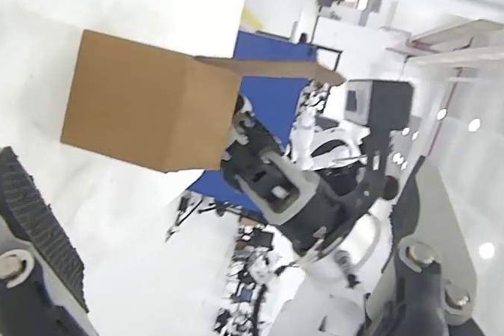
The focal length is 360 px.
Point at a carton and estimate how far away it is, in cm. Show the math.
Position in the image: (136, 113)
Edge pixels: (193, 168), (208, 58)
Span in pixels = sqrt((208 - 193)^2 + (168 - 58)^2) = 111 px
Physical span ≈ 7.6 cm
Depth = focal length * physical span / span in pixels = 360 * 7.6 / 111 = 24.6 cm
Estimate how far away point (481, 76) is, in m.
7.195
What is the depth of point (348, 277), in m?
0.273
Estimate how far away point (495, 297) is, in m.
5.679
